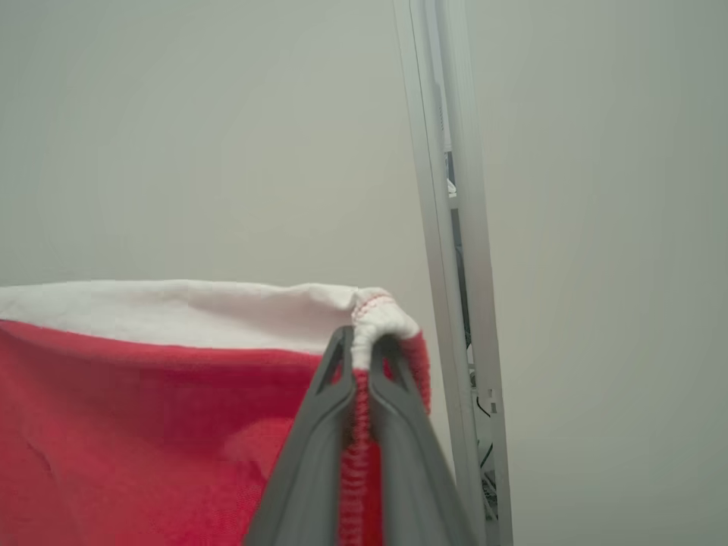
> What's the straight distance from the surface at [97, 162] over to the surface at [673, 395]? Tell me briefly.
Roughly 0.890 metres.
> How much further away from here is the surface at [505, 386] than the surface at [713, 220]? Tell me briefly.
The surface at [505, 386] is 0.099 metres farther back.
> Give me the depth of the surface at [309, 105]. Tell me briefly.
Looks like 0.538 metres.
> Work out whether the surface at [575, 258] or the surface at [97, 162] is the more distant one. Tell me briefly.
The surface at [97, 162] is further away.
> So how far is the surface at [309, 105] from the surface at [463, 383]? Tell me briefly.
About 0.440 metres apart.
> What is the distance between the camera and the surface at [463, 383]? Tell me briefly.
Depth: 0.498 metres.
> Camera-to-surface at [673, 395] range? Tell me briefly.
0.410 metres from the camera.
